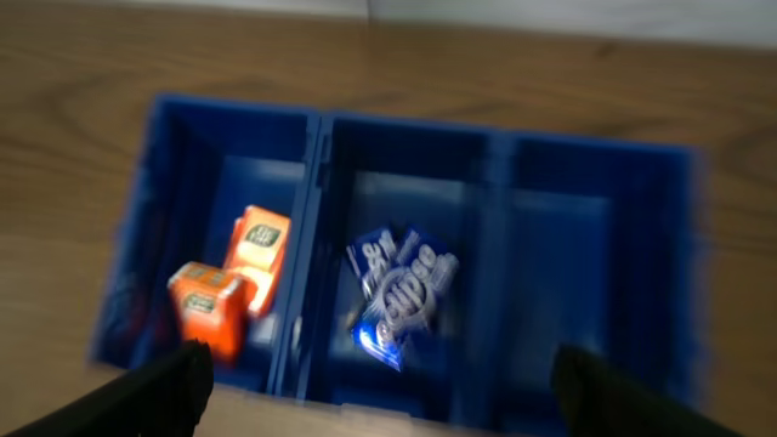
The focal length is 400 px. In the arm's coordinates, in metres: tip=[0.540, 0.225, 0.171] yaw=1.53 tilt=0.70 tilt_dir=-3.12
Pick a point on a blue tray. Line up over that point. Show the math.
Blue tray: at (556, 210)
Going straight down, the gripper lands at: (400, 321)
Offset right in the image ≈ 0.109 m
Offset up in the image ≈ 0.078 m
Image right, in the arm's axes = (cos(yaw), sin(yaw)) = (cos(1.53), sin(1.53)) = (0.041, 0.999)
Image up, in the arm's axes = (-sin(yaw), cos(yaw)) = (-0.999, 0.041)
Move = offset right × image right + offset up × image up = 0.109 × (0.041, 0.999) + 0.078 × (-0.999, 0.041) = (-0.073, 0.112) m
New position = tip + move = (0.540, 0.225) + (-0.073, 0.112) = (0.467, 0.337) m
Length of the move = √((-0.073)² + 0.112²) = 0.134 m
Lined up before the move (within 0.02 m)? 0.134 ≥ 0.02, so no
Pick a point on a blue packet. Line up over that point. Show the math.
Blue packet: at (414, 285)
Going straight down, the gripper lands at: (400, 321)
Offset right in the image ≈ 0.008 m
Offset up in the image ≈ 0.021 m
Image right, in the arm's axes = (cos(yaw), sin(yaw)) = (cos(1.53), sin(1.53)) = (0.041, 0.999)
Image up, in the arm's axes = (-sin(yaw), cos(yaw)) = (-0.999, 0.041)
Move = offset right × image right + offset up × image up = 0.008 × (0.041, 0.999) + 0.021 × (-0.999, 0.041) = (-0.021, 0.009) m
New position = tip + move = (0.540, 0.225) + (-0.021, 0.009) = (0.519, 0.234) m
Length of the move = √((-0.021)² + 0.009²) = 0.023 m
Lined up before the move (within 0.02 m)? 0.023 ≥ 0.02, so no
